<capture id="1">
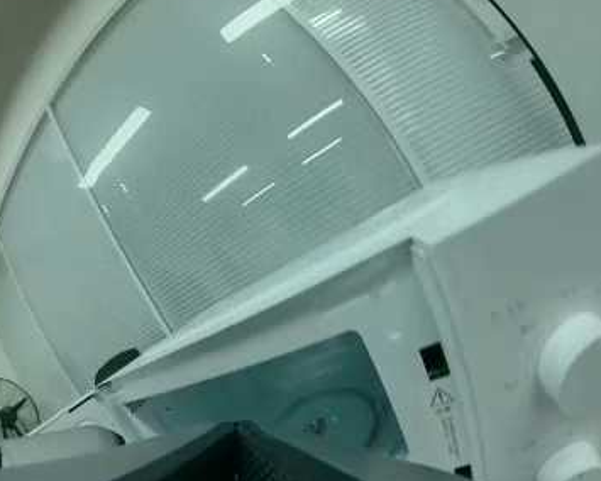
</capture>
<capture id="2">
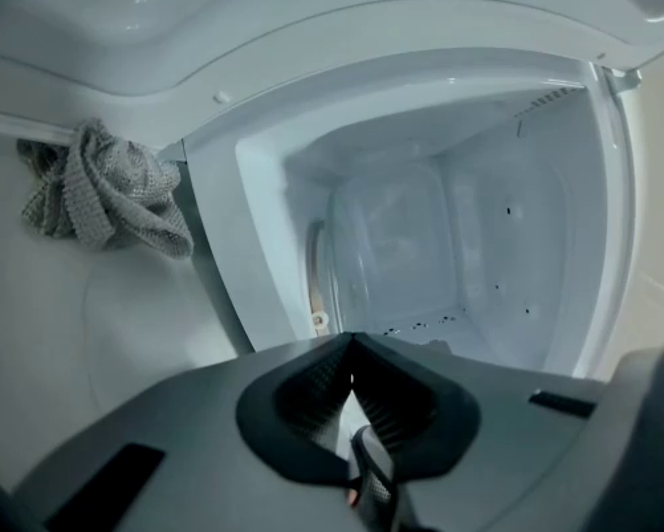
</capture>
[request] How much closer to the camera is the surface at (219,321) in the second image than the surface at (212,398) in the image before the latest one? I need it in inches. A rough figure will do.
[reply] 9 inches
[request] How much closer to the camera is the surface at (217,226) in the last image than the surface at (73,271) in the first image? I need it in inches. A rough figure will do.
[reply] 35 inches
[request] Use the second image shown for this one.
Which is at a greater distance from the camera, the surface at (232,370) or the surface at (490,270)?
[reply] the surface at (490,270)
